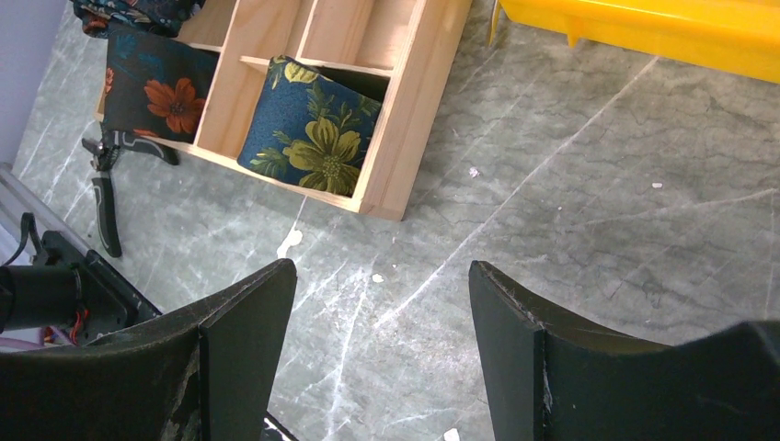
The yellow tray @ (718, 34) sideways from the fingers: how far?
right by 12.8 cm
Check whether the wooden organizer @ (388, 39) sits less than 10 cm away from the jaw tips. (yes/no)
no
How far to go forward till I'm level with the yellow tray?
roughly 6.9 cm
